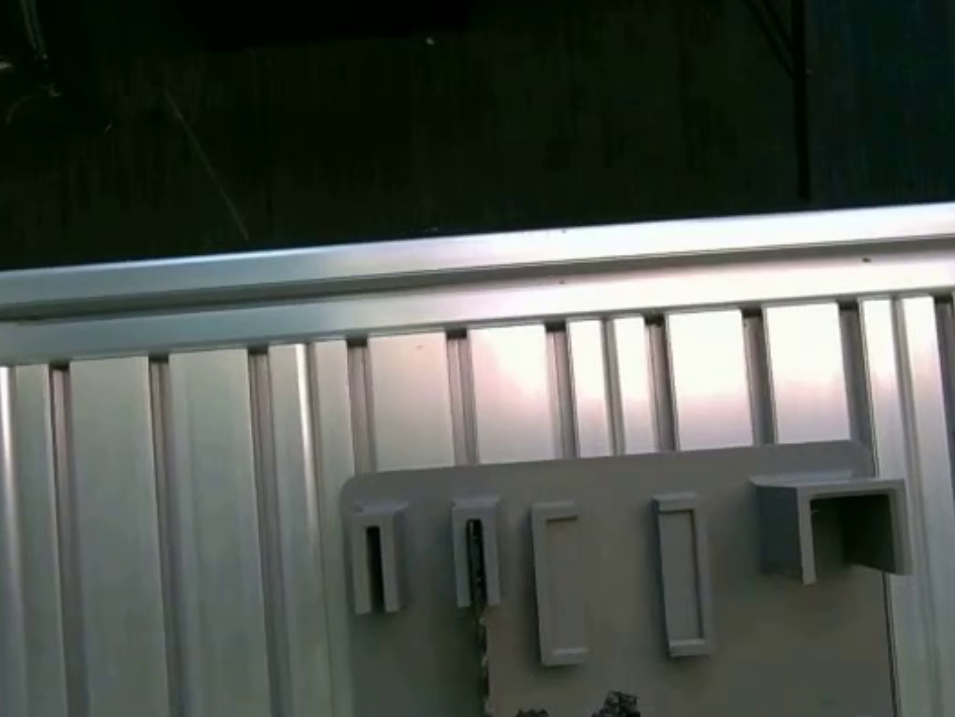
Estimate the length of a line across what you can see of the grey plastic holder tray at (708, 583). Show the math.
Physical size ≈ 20.6 cm
Edges: (355, 673), (887, 639)
Apparent size = √((887 - 355)² + (673 - 639)²) = 533 px
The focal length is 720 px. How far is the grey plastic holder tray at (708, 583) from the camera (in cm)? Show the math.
Depth = focal length · physical size / apparent size = 720 · 20.6 / 533 = 27.8 cm
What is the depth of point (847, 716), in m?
0.275
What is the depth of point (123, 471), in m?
0.280
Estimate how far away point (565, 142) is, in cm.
112.3
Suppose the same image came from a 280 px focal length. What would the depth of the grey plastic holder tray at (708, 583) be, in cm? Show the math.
Depth = focal length · physical size / apparent size = 280 · 20.6 / 533 = 10.8 cm
